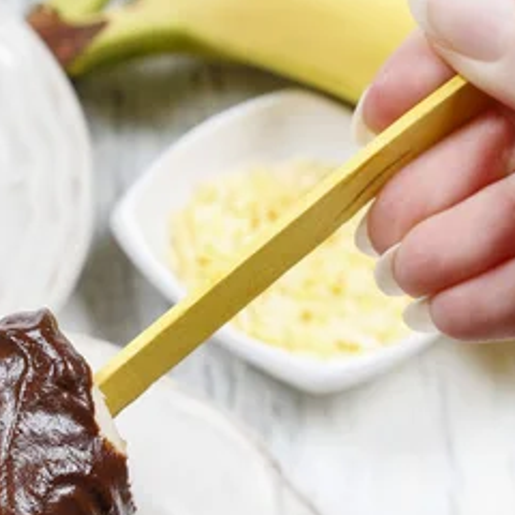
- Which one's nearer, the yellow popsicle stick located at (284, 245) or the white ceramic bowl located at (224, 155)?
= yellow popsicle stick
